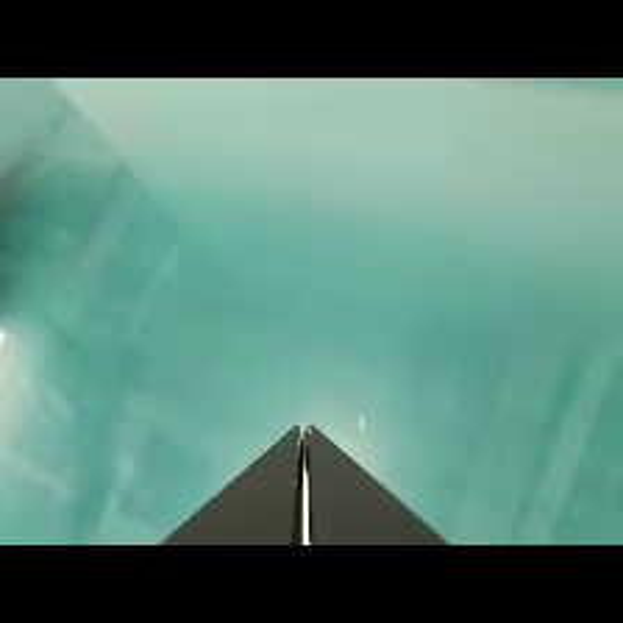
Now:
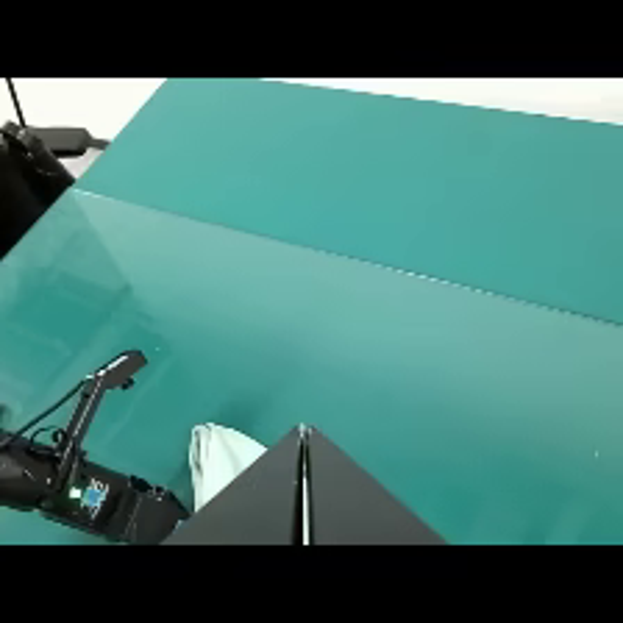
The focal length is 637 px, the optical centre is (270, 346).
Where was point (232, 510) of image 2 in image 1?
on the gripper
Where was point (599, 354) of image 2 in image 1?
out of view
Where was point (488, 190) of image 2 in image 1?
out of view
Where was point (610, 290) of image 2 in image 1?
out of view
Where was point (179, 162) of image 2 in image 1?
out of view
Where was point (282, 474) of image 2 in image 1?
on the gripper
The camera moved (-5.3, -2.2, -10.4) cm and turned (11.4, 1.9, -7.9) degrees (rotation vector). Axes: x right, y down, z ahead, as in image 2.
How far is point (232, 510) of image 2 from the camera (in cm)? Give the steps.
Same point in image 1: it moves with the camera, so can't triangulate
Depth ~ 11.9 cm
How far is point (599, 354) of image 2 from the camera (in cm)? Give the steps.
Same point in image 1: out of view, so can't triangulate
Depth ~ 66.9 cm
